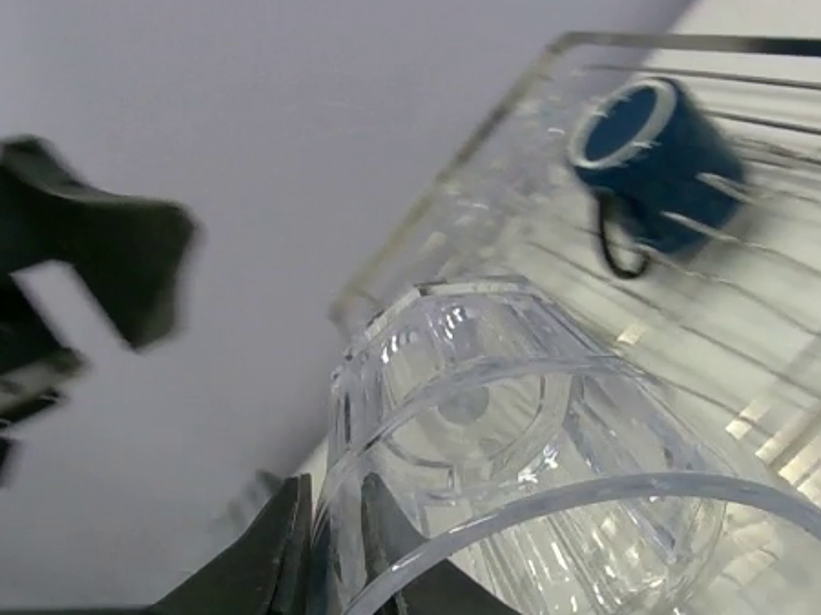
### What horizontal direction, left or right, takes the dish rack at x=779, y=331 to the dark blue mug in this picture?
left

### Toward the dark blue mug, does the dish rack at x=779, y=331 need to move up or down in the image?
up

